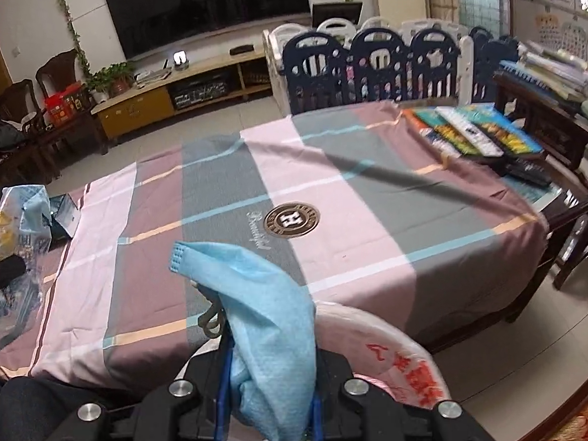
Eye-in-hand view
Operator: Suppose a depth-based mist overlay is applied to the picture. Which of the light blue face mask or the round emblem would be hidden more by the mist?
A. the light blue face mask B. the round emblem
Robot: B
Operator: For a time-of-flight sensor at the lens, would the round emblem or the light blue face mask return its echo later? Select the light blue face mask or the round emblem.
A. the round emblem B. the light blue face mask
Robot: A
